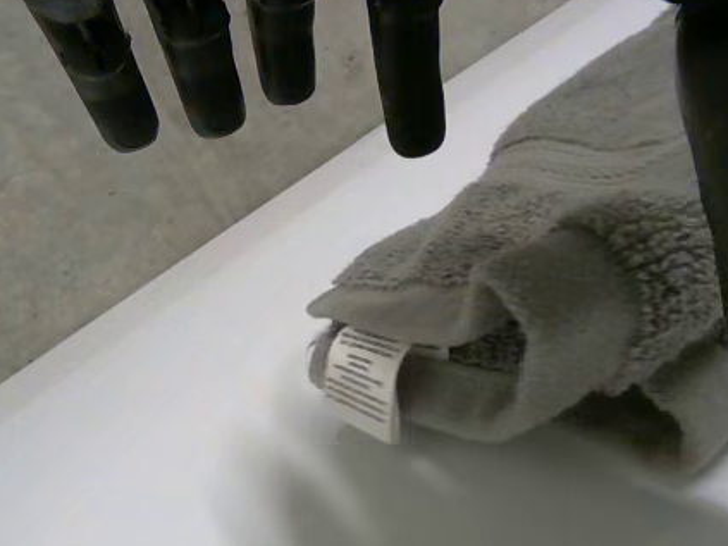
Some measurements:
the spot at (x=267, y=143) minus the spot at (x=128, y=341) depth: 0.142m
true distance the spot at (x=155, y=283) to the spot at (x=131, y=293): 0.028m
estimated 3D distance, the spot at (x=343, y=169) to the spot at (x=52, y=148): 0.267m
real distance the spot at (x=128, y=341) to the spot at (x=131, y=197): 0.159m
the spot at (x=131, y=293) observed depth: 0.672m
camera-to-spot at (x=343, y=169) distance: 0.699m
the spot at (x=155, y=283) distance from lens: 0.666m
